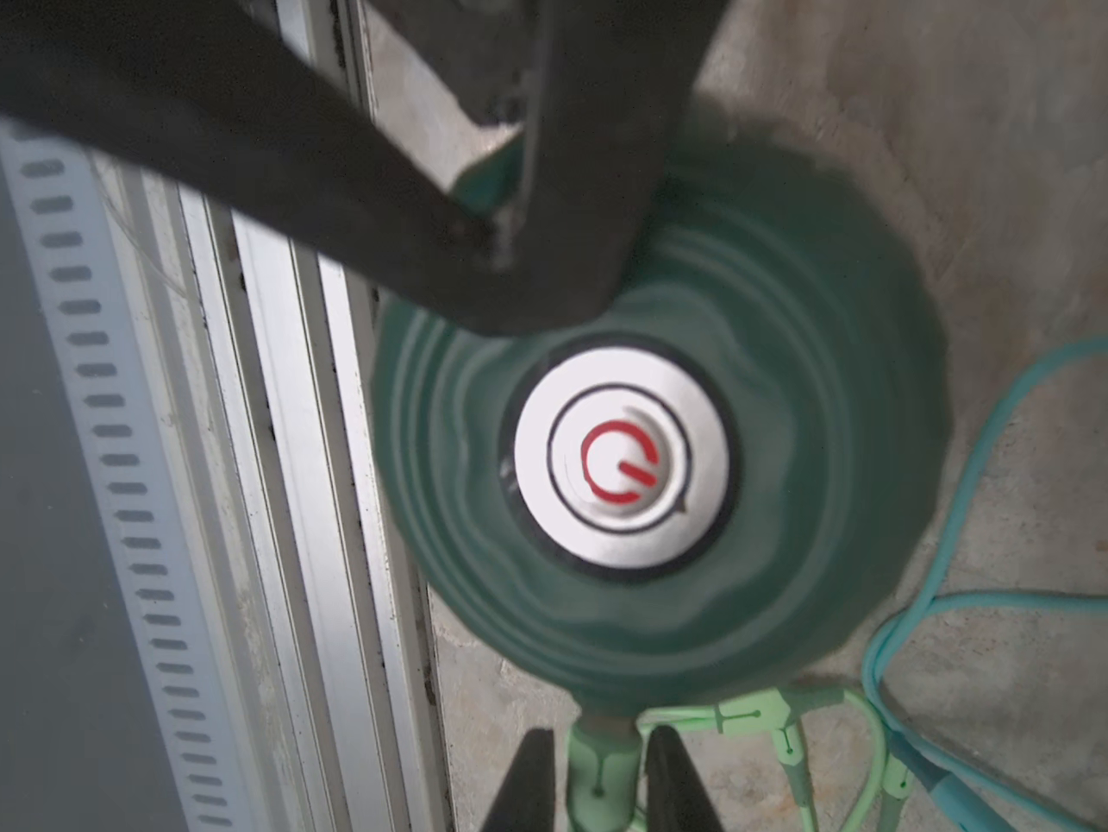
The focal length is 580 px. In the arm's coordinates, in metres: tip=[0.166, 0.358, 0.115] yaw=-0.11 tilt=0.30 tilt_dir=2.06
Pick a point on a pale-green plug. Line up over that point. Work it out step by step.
Pale-green plug: at (600, 778)
Where the gripper would land: (600, 755)
Offset right in the image ~ 0.002 m
Offset up in the image ~ 0.006 m (measured in the arm's xy plane; from this camera angle, the point appears below the landing spot)
Image right, in the arm's axes = (cos(yaw), sin(yaw)) = (cos(-0.11), sin(-0.11)) = (0.994, -0.110)
Image up, in the arm's axes = (-sin(yaw), cos(yaw)) = (0.110, 0.994)
Move = offset right * image right + offset up * image up = 0.002 * (0.994, -0.110) + 0.006 * (0.110, 0.994) = (0.003, 0.006) m
Goal = tip + move = (0.166, 0.358) + (0.003, 0.006) = (0.169, 0.364) m
Distance to move = sqrt(0.003**2 + 0.006**2) = 0.007 m
Lined up already (within 0.02 m)? 0.007 < 0.02, so yes
